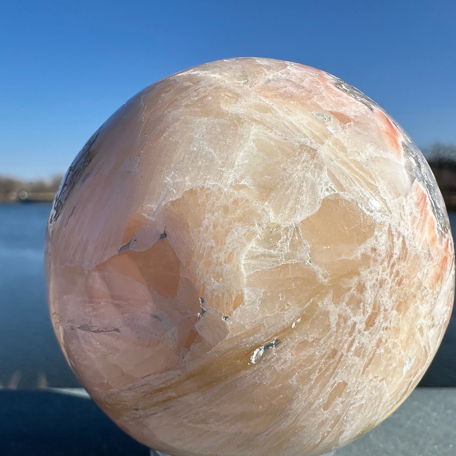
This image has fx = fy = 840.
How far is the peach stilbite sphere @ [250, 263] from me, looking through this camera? Close to 12.3 cm.
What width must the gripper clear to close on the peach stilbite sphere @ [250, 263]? About 6.3 cm across.
